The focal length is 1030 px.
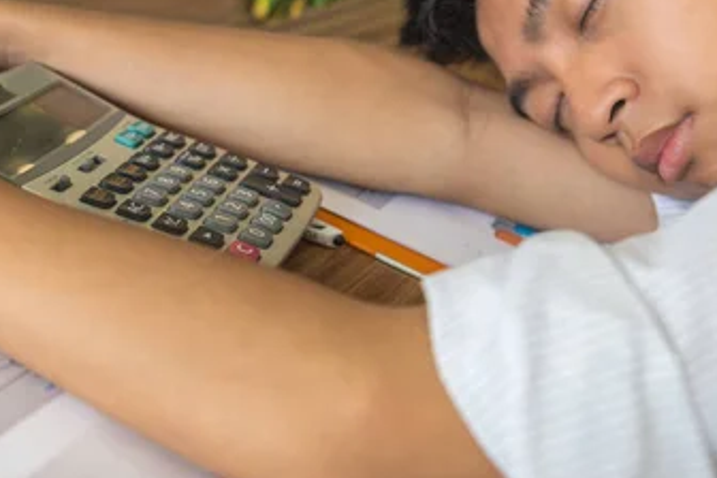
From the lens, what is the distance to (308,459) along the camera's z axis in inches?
16.8

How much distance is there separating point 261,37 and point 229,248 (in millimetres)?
277

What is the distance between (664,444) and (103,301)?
245 millimetres

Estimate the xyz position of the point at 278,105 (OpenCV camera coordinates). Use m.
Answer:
(-0.06, -0.10, 0.76)

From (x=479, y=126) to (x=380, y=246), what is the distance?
0.55ft

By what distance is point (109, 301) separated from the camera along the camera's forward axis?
454mm

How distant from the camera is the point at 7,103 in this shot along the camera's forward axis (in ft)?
2.09

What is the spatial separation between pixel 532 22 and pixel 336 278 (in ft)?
0.77

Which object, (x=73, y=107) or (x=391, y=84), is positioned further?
(x=391, y=84)

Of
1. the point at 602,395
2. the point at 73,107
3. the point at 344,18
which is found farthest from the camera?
the point at 344,18

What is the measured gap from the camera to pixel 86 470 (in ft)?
1.45

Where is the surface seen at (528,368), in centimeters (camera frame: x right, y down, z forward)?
(7, 5, 43)

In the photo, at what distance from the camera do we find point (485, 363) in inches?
17.1

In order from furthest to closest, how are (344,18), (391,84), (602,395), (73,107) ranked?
(344,18)
(391,84)
(73,107)
(602,395)

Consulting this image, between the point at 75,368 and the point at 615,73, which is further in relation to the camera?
the point at 615,73

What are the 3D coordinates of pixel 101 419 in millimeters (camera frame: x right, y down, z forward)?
(-119, 84, 471)

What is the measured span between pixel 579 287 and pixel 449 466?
3.7 inches

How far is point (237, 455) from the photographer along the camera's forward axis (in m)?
0.43

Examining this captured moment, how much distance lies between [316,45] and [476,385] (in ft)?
1.48

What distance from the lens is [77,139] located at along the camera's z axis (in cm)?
64

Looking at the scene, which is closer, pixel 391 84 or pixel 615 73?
pixel 615 73

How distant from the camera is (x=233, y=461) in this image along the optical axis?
435mm

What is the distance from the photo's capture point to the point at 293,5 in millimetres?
1076
